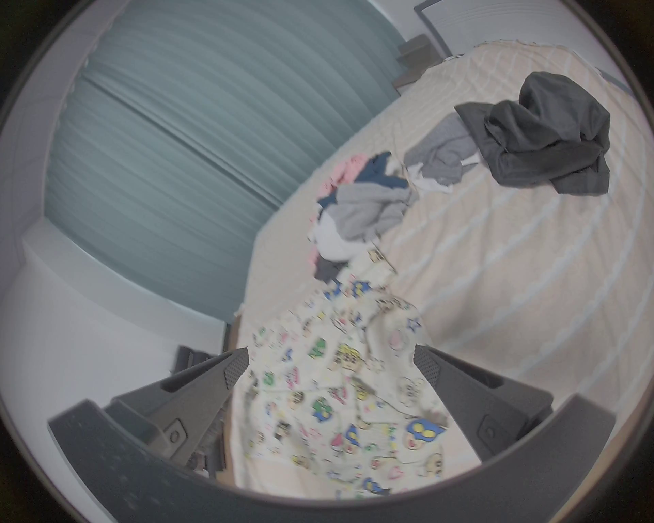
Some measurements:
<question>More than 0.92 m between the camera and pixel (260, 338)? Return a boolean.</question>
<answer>False</answer>
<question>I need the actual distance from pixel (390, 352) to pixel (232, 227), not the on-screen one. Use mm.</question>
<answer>1481 mm.</answer>
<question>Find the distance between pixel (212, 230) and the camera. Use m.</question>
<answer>1.317 m.</answer>
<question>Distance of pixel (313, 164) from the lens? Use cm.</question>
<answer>121.6 cm.</answer>
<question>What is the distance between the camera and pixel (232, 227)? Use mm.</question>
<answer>1357 mm.</answer>
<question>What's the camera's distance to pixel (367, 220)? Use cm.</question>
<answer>38.8 cm.</answer>
